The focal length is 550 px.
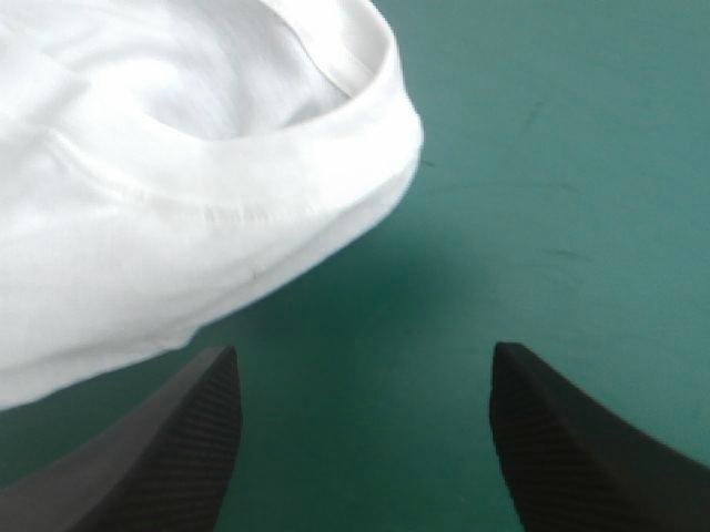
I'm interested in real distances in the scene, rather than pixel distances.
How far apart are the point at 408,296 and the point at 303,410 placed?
5.3 cm

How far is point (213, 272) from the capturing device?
17.4 cm

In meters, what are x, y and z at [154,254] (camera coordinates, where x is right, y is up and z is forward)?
(-0.062, -0.004, 0.171)

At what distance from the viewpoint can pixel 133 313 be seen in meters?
0.17

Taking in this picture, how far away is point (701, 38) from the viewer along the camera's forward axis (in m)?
0.18

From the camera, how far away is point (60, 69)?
0.547 feet

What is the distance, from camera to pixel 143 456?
0.08m

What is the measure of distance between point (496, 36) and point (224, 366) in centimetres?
13.4

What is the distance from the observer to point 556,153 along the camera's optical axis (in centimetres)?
18.2

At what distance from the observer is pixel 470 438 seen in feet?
0.63

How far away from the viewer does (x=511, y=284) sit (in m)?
0.19

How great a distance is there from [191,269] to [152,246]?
0.01 m

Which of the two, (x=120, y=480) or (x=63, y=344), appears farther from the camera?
(x=63, y=344)

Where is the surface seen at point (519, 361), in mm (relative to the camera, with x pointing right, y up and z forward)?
(32, -24, 106)

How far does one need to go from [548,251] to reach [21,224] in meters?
0.17

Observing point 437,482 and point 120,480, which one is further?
point 437,482

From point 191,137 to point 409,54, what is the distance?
0.244 feet

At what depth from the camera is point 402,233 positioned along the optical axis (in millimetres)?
182

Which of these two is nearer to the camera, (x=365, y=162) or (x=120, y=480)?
(x=120, y=480)

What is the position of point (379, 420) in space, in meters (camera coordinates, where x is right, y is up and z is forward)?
(0.009, -0.062, 0.190)

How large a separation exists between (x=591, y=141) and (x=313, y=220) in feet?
0.31
